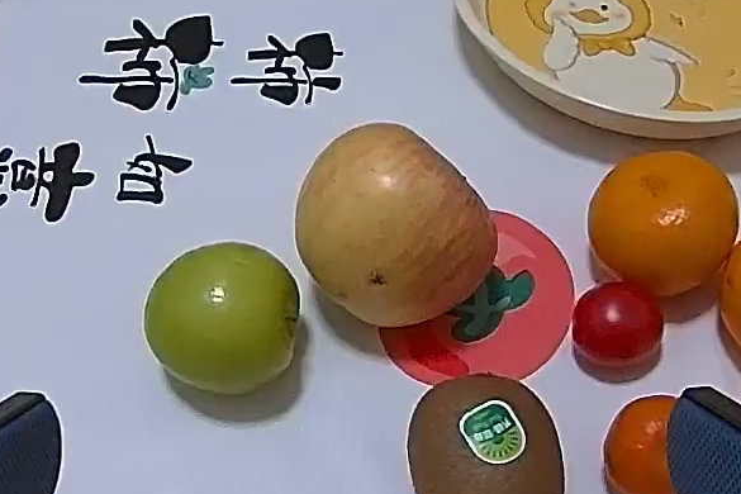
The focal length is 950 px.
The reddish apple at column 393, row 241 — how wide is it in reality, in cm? Probably around 7.1 cm.
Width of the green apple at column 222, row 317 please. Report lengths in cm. Somewhere near 5.4 cm.
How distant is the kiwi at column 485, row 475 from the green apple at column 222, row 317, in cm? My estimate is 10.1 cm.
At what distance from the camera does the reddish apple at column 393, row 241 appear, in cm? 31.0 cm.
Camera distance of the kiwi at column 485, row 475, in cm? 27.4 cm or so.
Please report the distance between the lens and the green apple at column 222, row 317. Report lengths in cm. The camera is 31.1 cm from the green apple at column 222, row 317.
